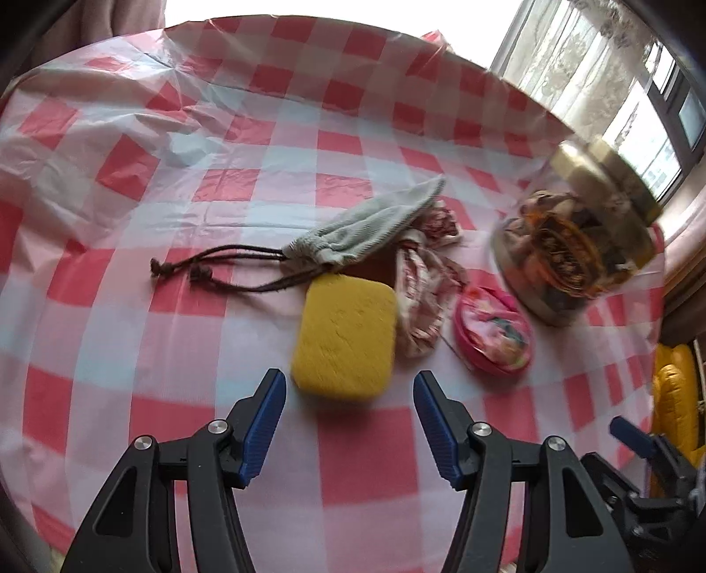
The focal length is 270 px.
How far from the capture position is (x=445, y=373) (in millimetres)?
168

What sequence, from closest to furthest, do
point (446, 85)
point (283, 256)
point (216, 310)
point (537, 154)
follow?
point (216, 310) → point (283, 256) → point (446, 85) → point (537, 154)

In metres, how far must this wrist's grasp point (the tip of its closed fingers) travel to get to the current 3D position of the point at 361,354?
0.012

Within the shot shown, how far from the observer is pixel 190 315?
150 millimetres

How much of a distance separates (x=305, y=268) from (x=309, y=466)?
0.117m

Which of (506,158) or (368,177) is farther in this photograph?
(506,158)

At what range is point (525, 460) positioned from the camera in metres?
0.061

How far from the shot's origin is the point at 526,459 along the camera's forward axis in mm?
61

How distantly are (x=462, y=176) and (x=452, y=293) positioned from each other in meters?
0.226

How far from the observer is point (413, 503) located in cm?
12.2

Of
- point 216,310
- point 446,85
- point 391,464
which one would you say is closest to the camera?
point 391,464

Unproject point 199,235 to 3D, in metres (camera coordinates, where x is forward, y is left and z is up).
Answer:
(0.182, 0.114, 0.053)

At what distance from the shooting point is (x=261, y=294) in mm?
168

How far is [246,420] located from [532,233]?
24.1cm

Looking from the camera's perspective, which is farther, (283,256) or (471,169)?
(471,169)

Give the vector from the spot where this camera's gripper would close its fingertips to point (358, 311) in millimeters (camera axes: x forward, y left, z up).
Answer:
(12, -5, 31)

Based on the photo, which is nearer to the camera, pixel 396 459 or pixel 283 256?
pixel 396 459

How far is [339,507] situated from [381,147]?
371 millimetres

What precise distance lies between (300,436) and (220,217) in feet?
0.562

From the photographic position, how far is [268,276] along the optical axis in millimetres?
176

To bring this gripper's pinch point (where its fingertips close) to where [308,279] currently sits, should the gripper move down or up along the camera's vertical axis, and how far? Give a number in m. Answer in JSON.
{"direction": "up", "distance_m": 0.049}

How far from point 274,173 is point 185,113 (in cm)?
15.2

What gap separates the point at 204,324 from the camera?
0.491ft

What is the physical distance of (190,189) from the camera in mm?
205

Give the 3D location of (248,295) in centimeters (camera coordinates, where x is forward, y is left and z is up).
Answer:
(16.6, 6.4, 0.6)

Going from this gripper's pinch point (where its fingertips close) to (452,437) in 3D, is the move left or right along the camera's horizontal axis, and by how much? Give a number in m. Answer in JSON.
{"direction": "right", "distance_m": 0.032}

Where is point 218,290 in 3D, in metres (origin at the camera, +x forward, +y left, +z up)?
(0.163, 0.084, 0.009)
